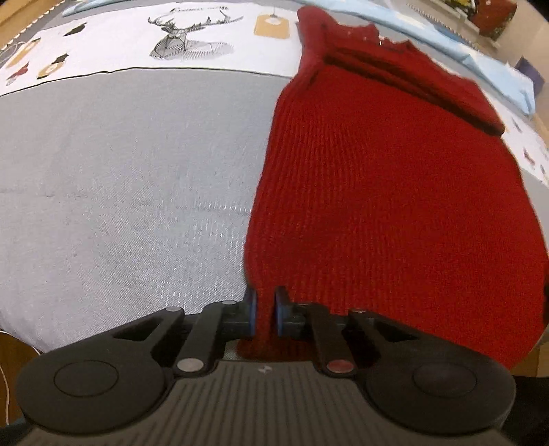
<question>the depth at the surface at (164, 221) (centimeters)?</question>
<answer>19.6 cm</answer>
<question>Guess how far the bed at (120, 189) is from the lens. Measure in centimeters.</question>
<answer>20.0 cm</answer>
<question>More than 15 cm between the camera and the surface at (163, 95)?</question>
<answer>yep</answer>
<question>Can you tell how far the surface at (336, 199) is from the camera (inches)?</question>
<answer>7.6 in</answer>
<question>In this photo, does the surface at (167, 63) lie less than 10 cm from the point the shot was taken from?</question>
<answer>nope</answer>
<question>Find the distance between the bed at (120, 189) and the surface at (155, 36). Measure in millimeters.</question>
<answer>316 mm</answer>
